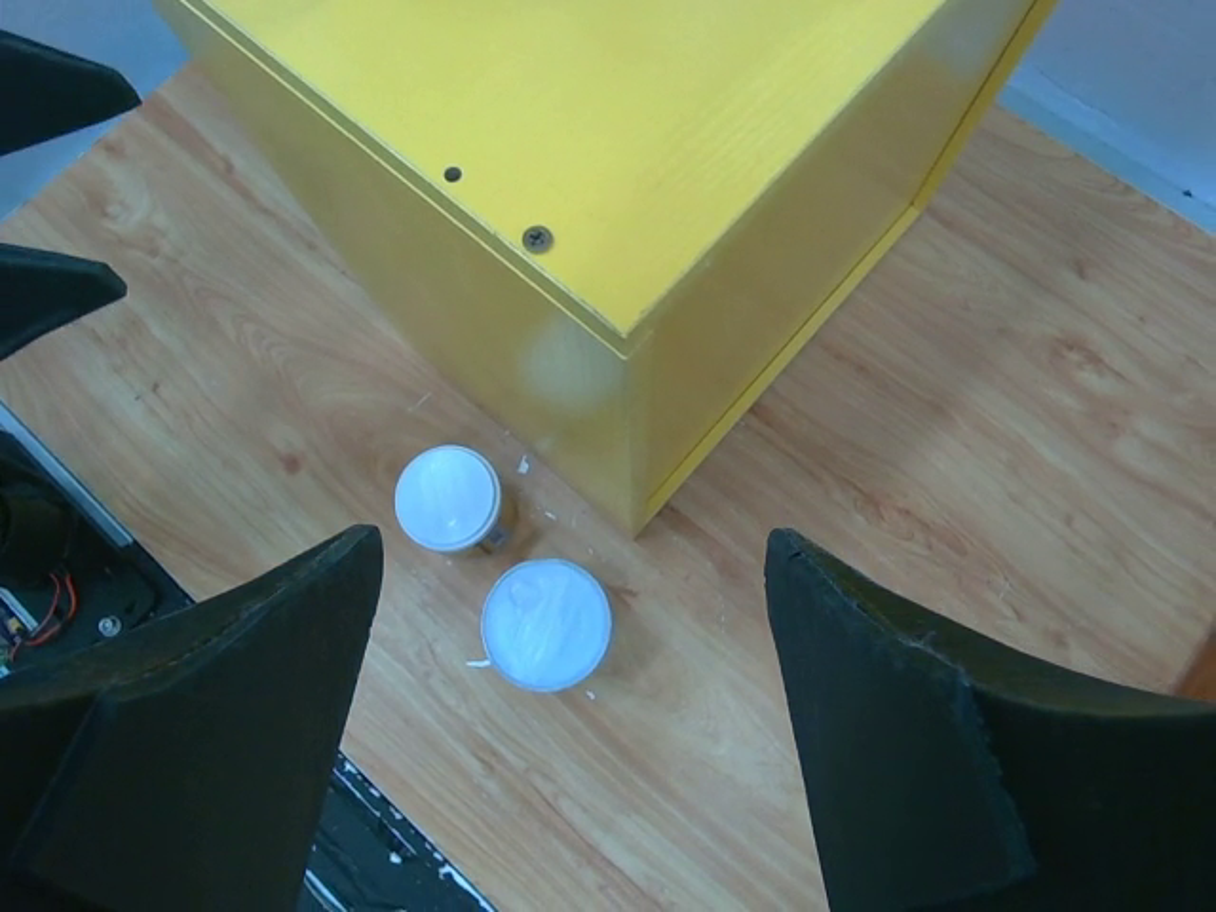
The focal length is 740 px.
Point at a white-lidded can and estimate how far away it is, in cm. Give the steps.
Position in the image: (453, 512)
Opposite edges: (396, 498), (504, 498)
Size in pixels = 504 − 396 = 108 px
Actual size ≈ 6.8 cm
Distance = focal length × actual size ÷ size in pixels = 740 × 6.8 ÷ 108 = 46.6 cm
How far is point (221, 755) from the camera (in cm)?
9.2
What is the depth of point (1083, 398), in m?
0.53
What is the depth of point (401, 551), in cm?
52.8
